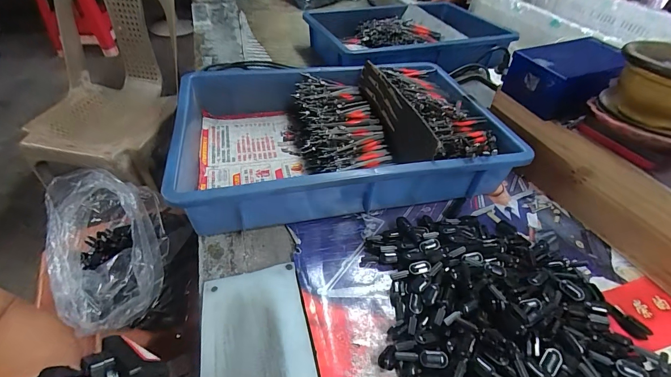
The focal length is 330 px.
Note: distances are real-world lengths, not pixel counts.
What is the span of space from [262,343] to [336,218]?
17.2 cm

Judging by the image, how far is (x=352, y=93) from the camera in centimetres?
55.6

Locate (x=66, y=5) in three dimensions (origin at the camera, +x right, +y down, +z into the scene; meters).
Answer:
(-0.911, -0.621, 1.117)

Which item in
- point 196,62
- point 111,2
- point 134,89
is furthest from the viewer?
point 134,89

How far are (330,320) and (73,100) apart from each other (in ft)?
4.138

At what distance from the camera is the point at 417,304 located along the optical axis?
319 mm

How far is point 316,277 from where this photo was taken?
352 mm

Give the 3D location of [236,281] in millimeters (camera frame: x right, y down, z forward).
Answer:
(-101, 95, 337)

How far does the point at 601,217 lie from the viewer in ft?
1.357

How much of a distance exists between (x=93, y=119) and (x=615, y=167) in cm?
133.7

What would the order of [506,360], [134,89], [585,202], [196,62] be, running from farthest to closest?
1. [134,89]
2. [196,62]
3. [585,202]
4. [506,360]

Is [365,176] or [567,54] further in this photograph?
[567,54]

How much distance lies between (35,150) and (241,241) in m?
0.926

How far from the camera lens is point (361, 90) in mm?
565

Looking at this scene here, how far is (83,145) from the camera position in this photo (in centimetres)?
94.1

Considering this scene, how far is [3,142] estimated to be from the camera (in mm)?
1530

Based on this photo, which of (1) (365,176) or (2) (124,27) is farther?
(2) (124,27)

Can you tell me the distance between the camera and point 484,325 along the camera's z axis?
0.289m

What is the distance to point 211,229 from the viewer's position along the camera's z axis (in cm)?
37.5

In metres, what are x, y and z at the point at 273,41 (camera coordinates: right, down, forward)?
(-0.174, -0.415, 0.927)

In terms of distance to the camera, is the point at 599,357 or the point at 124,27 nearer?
the point at 599,357

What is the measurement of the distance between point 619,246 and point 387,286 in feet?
0.958

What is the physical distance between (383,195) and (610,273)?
0.277 metres
